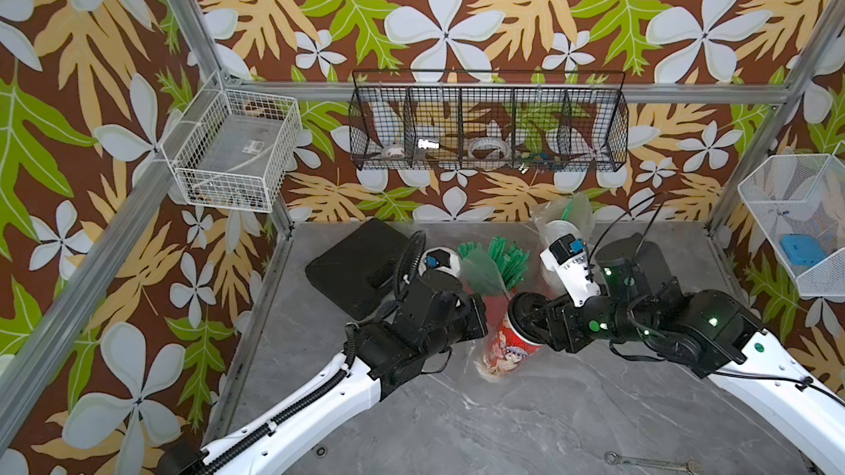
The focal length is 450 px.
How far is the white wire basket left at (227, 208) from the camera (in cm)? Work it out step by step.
True size ~ 14.6 cm
Endpoints: (185, 204), (269, 213)
Size in pixels = sqrt((269 - 185)**2 + (213 - 204)**2) = 84 px
Depth = focal length * true size / size in pixels = 450 * 14.6 / 84 = 78.2 cm
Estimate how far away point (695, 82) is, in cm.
95.0
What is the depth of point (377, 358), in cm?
53.5
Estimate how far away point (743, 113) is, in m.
1.012
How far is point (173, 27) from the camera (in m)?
0.817
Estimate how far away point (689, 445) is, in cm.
86.6
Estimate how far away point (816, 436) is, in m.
0.415
